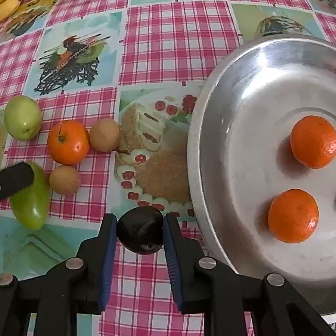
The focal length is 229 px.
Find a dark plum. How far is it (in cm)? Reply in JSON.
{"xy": [140, 229], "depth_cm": 12.0}
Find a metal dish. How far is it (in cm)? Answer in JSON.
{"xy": [250, 84], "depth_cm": 17.1}
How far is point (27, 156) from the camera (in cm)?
21.5
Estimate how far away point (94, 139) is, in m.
0.178
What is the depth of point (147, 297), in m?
0.152
